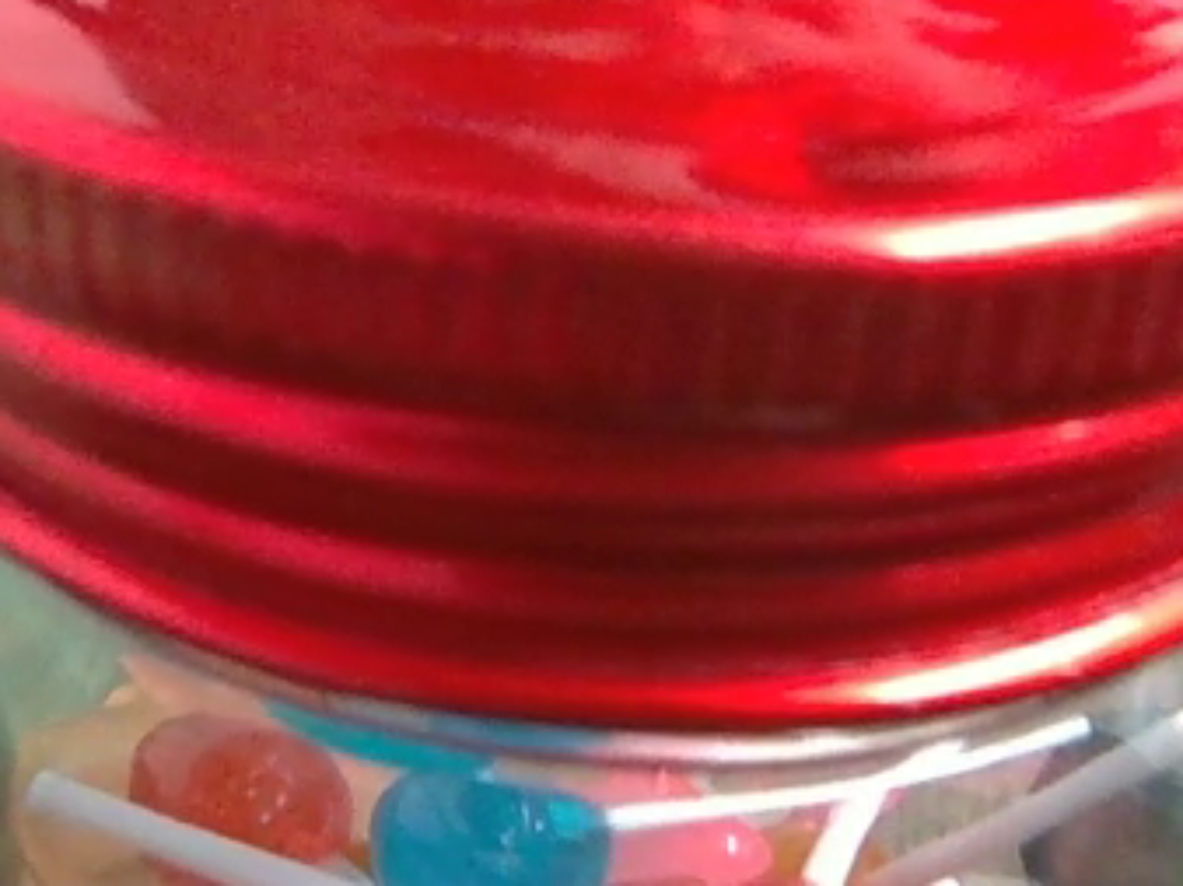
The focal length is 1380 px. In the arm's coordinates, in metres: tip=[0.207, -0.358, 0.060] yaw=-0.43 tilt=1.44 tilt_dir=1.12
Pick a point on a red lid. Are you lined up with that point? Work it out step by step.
Red lid: at (624, 208)
Spot straight below the gripper: (519, 753)
Gap right in the picture: about -0.004 m
Gap up in the picture: about -0.028 m (as if seen from straight overhead; perspective puts the point's pixel above the landing spot)
Picture right, in the arm's axes = (cos(yaw), sin(yaw)) = (cos(-0.43), sin(-0.43)) = (0.909, -0.417)
Picture up, in the arm's axes = (-sin(yaw), cos(yaw)) = (0.417, 0.909)
Move = gap right * picture right + gap up * picture up = -0.004 * (0.909, -0.417) + (-0.028) * (0.417, 0.909) = (-0.015, -0.024) m
Target = tip + move = (0.207, -0.358) + (-0.015, -0.024) = (0.192, -0.382) m
Distance to move = sqrt((-0.015)^2 + (-0.024)^2) = 0.028 m
Lined up (within 0.02 m)? 0.028 >= 0.02, so no
